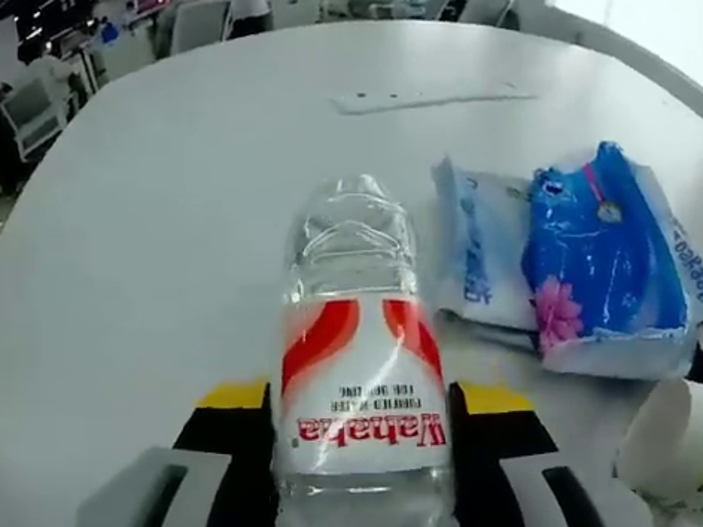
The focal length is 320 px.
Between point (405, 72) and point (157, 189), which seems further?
point (405, 72)

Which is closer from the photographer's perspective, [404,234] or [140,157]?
[404,234]

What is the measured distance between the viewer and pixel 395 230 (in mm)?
113

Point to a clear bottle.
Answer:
[358, 387]

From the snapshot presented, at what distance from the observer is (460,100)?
303 millimetres

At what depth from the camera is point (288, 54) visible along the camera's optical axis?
44.3 centimetres

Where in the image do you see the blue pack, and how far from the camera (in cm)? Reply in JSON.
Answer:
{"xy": [606, 252], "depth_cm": 10.9}

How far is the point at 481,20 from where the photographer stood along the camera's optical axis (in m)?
1.520

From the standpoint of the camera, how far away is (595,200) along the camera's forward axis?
130 mm

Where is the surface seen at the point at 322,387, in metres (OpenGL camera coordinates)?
(-0.007, -0.031, -0.075)

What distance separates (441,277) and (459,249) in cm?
1.7

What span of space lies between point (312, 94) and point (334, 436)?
333mm

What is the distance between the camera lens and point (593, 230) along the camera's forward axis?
0.395 ft

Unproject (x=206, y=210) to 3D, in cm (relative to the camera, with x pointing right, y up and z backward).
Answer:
(-9.8, 3.5, -19.3)

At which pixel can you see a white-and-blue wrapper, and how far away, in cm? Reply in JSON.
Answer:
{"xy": [481, 259], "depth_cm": 14.3}

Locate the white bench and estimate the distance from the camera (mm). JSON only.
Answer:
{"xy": [157, 222], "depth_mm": 189}

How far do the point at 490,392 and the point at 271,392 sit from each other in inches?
2.78

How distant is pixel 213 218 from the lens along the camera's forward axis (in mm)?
189

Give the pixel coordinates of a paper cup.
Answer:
(688, 445)

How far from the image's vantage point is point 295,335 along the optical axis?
0.287 ft

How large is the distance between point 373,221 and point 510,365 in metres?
0.090

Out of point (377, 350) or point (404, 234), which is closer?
point (377, 350)
